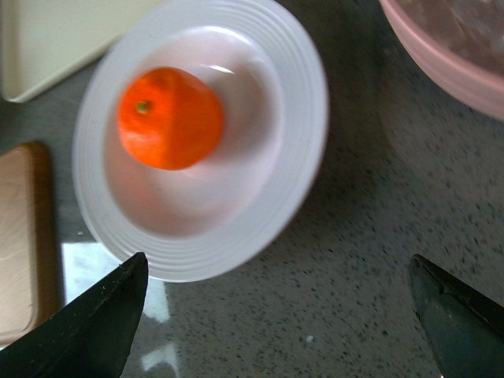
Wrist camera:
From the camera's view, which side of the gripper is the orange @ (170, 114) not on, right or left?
Right.
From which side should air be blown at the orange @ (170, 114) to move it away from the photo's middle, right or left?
Right.
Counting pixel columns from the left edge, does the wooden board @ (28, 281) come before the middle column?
Yes.
